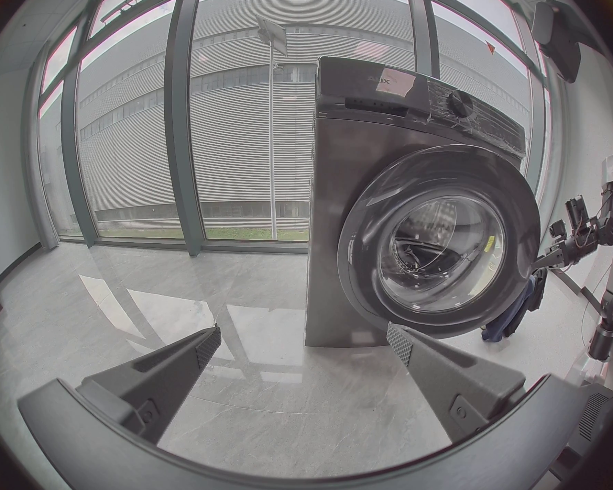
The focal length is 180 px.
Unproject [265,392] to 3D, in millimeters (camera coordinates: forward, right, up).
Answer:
(469, -126, -477)

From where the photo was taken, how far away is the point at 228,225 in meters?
1.194

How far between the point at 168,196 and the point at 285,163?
2.859ft

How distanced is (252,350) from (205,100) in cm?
134.3

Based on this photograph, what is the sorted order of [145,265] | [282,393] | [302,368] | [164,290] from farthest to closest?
1. [145,265]
2. [164,290]
3. [302,368]
4. [282,393]

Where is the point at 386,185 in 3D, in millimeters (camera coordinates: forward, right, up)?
(304, 149, 109)

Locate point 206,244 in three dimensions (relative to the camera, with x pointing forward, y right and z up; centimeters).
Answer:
(120.0, -72.9, 0.2)

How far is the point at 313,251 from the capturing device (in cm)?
41.0

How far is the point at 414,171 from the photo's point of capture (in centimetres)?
29.1

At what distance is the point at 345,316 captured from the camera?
51.8cm

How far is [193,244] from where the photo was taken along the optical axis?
1.096m

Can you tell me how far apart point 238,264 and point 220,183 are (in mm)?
540

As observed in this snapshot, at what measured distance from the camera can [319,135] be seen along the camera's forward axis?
0.952 feet

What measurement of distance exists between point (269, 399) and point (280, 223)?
972 millimetres

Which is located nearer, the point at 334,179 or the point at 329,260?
the point at 334,179

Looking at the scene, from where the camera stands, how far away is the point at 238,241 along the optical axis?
1243 mm

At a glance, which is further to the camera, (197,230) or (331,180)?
(197,230)

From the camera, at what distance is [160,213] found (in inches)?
43.49

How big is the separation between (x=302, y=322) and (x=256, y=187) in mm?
825

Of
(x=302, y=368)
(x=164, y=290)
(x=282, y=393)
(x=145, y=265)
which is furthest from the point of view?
(x=145, y=265)

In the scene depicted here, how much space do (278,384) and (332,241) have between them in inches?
19.85

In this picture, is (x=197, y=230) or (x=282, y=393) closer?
(x=282, y=393)

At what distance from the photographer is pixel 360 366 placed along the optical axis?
56.0 cm
